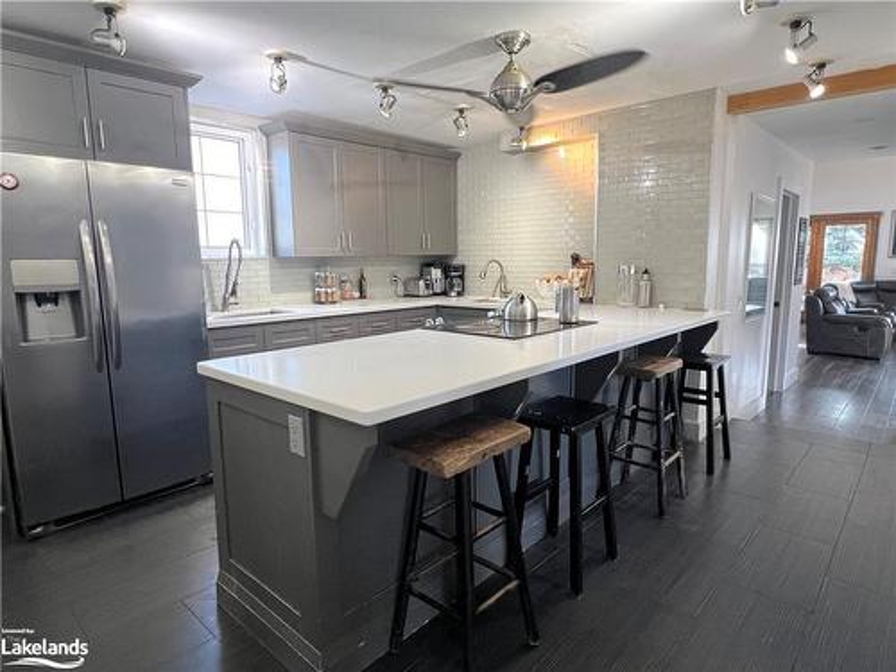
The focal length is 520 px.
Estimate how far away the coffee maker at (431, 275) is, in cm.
526.6
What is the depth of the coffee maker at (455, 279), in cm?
530.1
